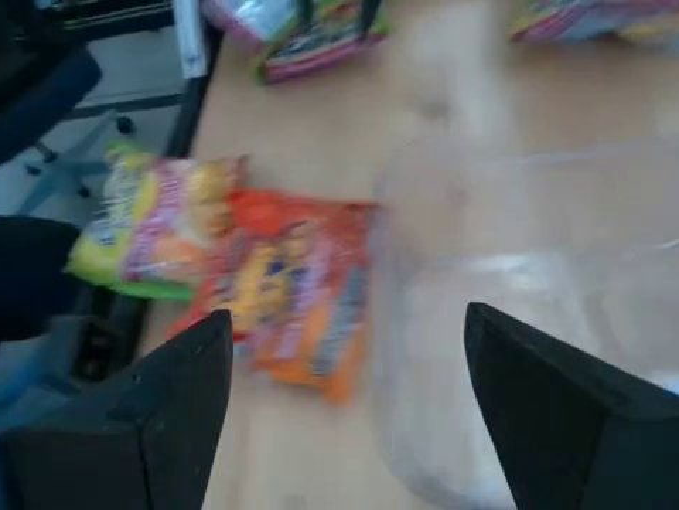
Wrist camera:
What's the range from the camera to the point at x=577, y=313? I need it in millimeters. -> 286 millimetres.
If you measured from the camera, would the point at x=16, y=183 or the point at x=601, y=43 be closer? -> The point at x=601, y=43.
Which sits further from the lens, the point at x=262, y=196 or the point at x=599, y=350? -> The point at x=262, y=196.
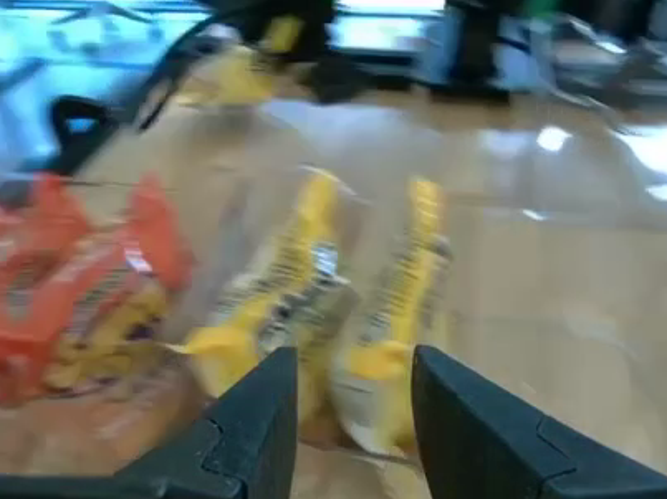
What's the range from the camera to the point at x=570, y=309? I need it in millimeters. -> 374 millimetres.
If you measured from the camera, would the point at x=247, y=133 or the point at x=260, y=288 be closer? -> The point at x=260, y=288.
Which sits further from the lens, the point at x=422, y=245 or the point at x=15, y=433? -> The point at x=15, y=433.
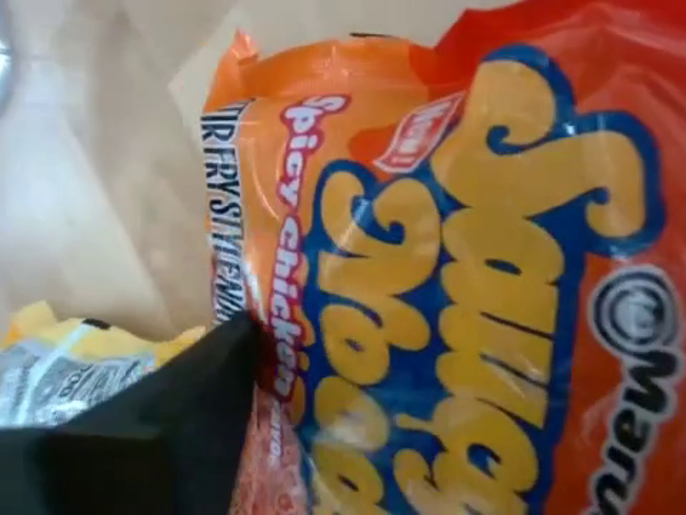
What's the range from the camera to the point at x=185, y=22? I need it in millimeters. -> 135 millimetres.
If you measured from the camera, would the point at x=552, y=326 or the point at x=43, y=83 be closer? -> The point at x=552, y=326.
Which sits further from the lens, the point at x=683, y=375 or the point at x=340, y=445? -> The point at x=340, y=445.
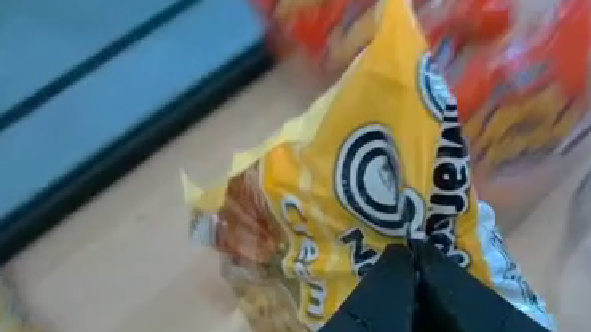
What's the range from the camera to the point at x=355, y=80? I need it in millimeters. -> 115 millimetres.
If you measured from the camera, would the point at x=238, y=313 or the point at x=519, y=94 be closer? -> The point at x=519, y=94.
Which sits further from the lens, the point at x=384, y=307 or the point at x=128, y=179? -> The point at x=128, y=179.
